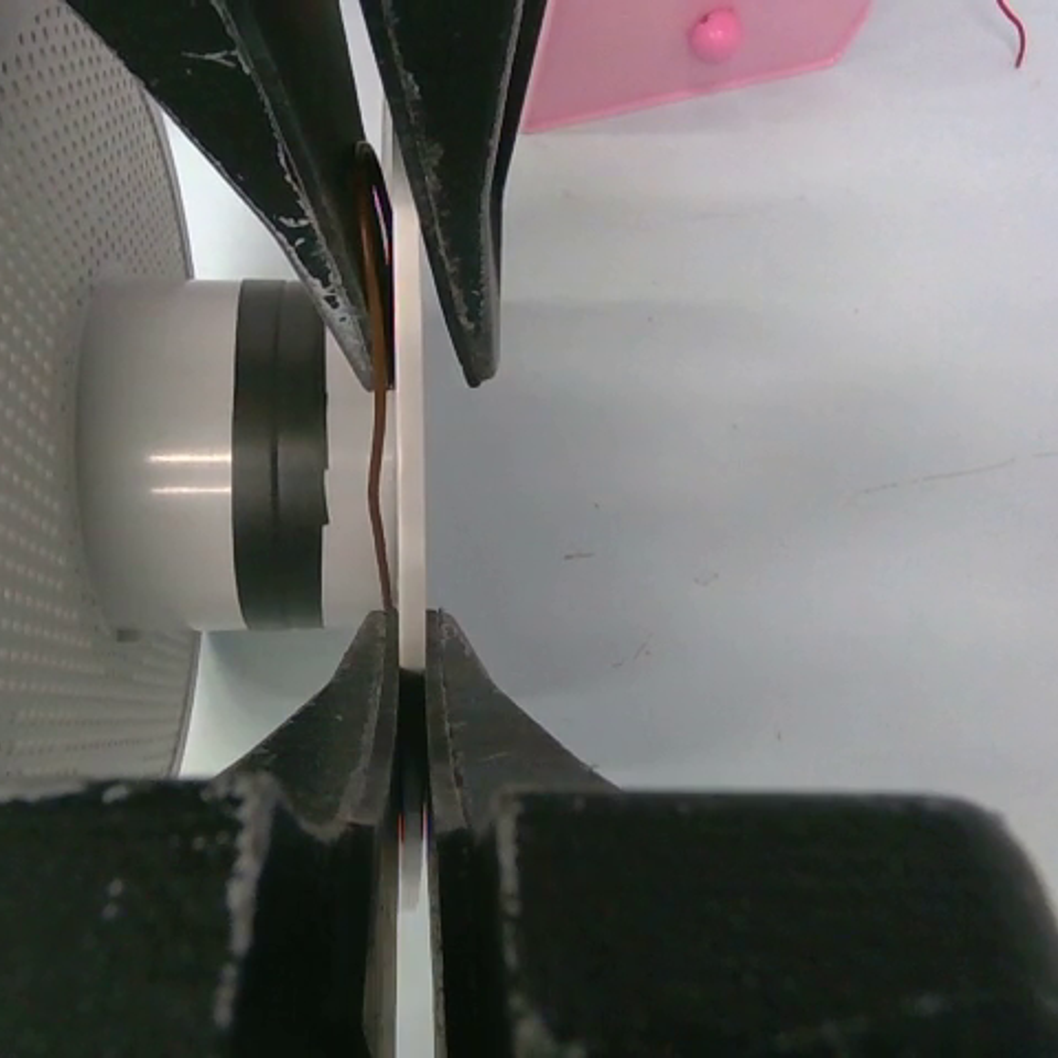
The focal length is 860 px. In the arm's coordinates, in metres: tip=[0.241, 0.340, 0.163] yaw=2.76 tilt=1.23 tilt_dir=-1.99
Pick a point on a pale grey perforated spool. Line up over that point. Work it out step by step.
Pale grey perforated spool: pixel (45, 192)
Where the gripper would land: (412, 616)
Gap right in the picture ≈ -0.064 m
Gap up in the picture ≈ 0.068 m
Picture right, in the arm's axes = (cos(yaw), sin(yaw)) = (cos(2.76), sin(2.76)) = (-0.928, 0.372)
Picture up, in the arm's axes = (-sin(yaw), cos(yaw)) = (-0.372, -0.928)
Move = gap right × picture right + gap up × picture up = -0.064 × (-0.928, 0.372) + 0.068 × (-0.372, -0.928) = (0.034, -0.087) m
New position = tip + move = (0.241, 0.340) + (0.034, -0.087) = (0.275, 0.253) m
Length of the move = √(0.034² + (-0.087)²) = 0.093 m
Lined up already (within 0.02 m)? 0.093 ≥ 0.02, so no
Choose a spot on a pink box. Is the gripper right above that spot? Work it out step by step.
Pink box: pixel (613, 56)
Where the gripper would land: (412, 616)
Gap right in the picture ≈ 0.087 m
Gap up in the picture ≈ 0.245 m
Picture right, in the arm's axes = (cos(yaw), sin(yaw)) = (cos(2.76), sin(2.76)) = (-0.928, 0.372)
Picture up, in the arm's axes = (-sin(yaw), cos(yaw)) = (-0.372, -0.928)
Move = gap right × picture right + gap up × picture up = 0.087 × (-0.928, 0.372) + 0.245 × (-0.372, -0.928) = (-0.172, -0.195) m
New position = tip + move = (0.241, 0.340) + (-0.172, -0.195) = (0.069, 0.145) m
Length of the move = √((-0.172)² + (-0.195)²) = 0.260 m
Lined up (within 0.02 m)? 0.260 ≥ 0.02, so no
